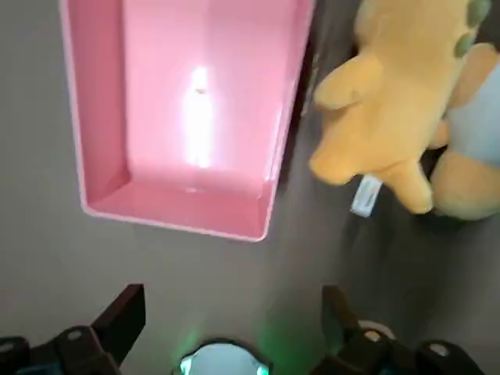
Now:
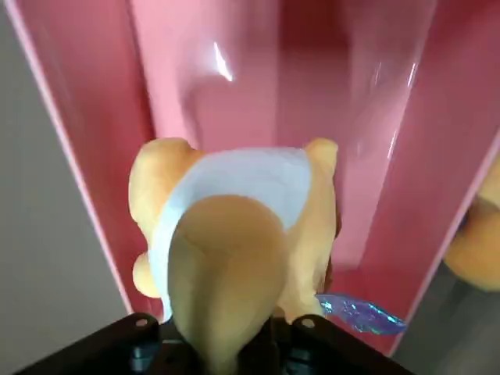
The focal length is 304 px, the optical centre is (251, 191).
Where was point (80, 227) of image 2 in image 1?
[52, 140]
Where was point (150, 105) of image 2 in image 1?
[122, 46]
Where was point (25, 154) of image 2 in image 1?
[25, 71]
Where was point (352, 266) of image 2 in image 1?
[256, 197]
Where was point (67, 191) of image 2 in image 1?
[50, 107]
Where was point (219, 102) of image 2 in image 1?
[168, 50]
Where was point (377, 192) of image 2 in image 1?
[271, 132]
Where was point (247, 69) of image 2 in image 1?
[187, 29]
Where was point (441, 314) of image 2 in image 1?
[327, 256]
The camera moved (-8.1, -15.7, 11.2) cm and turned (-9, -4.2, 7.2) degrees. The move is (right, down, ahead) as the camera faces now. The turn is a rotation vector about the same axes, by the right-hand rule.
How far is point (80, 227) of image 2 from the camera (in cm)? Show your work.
In image 1: (52, 140)
Lens distortion: small
Without the rotation = (52, 140) rotated by (9, 4.2, -7.2) degrees = (69, 117)
Shift in y = 117 - 227 = -110 px
Pixels from centre = 117 - 191 = -74 px
Depth = (focal length × move down - pixels from centre × move ahead) / shift = (304 × (-15.7) - (-74) × 11.2) / (-110) = (-4772.8 - (-828.8)) / (-110) = -3944 / (-110) = 35.9 cm
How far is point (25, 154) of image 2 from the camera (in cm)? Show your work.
In image 1: (25, 71)
Lens distortion: small
Without the rotation = (25, 71) rotated by (9, 4.2, -7.2) degrees = (28, 50)
Shift in y = 50 - 154 = -104 px
Pixels from centre = 50 - 191 = -141 px
Depth = (focal length × move down - pixels from centre × move ahead) / shift = (304 × (-15.7) - (-141) × 11.2) / (-104) = (-4772.8 - (-1579.2)) / (-104) = -3193.6 / (-104) = 30.7 cm
